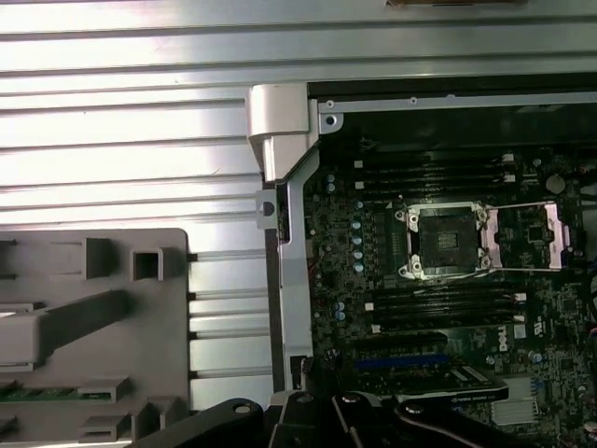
> How far from the camera would you say point (276, 333) is?
36.3 centimeters
> How much distance separates the camera from point (377, 303)?
35.8 centimeters
> How much distance separates the camera from point (86, 299)?
30.7 centimeters
> What's the distance between point (377, 303) and point (546, 175)?
21.8 centimeters
> Say the depth of point (212, 278).
37.9 centimeters
